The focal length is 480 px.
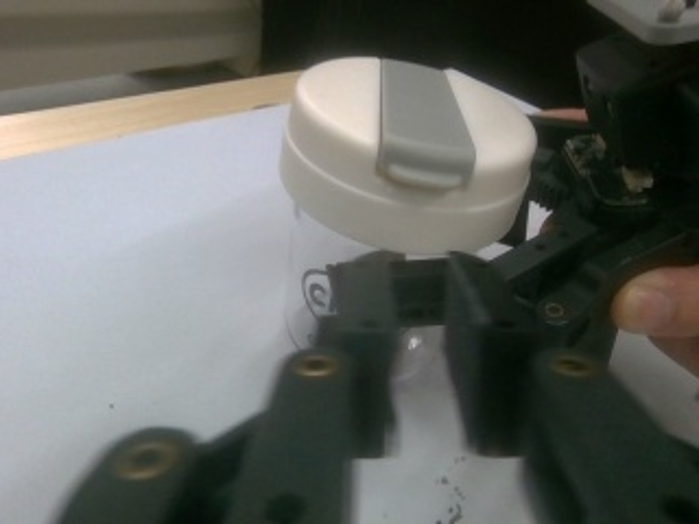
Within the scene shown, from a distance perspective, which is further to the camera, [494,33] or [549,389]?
[494,33]

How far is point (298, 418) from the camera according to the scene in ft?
0.20

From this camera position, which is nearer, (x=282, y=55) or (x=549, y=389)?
(x=549, y=389)

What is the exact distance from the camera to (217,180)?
0.31 metres

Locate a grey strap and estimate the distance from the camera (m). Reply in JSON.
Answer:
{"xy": [418, 121], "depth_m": 0.132}

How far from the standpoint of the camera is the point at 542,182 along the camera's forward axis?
0.568 ft

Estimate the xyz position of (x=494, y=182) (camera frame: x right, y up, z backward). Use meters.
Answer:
(0.040, 0.022, -0.130)

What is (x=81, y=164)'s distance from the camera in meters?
0.30

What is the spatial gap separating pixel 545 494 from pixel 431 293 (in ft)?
0.20

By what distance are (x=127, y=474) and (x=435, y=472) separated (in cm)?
14.8

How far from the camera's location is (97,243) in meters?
0.25

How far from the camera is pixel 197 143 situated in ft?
1.12

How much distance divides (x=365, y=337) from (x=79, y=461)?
140 mm

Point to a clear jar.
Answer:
(311, 287)

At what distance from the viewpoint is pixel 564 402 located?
0.06 m

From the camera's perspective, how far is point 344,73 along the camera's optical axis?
0.16 metres

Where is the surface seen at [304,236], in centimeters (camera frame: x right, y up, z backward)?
(-1.5, 0.9, -16.3)
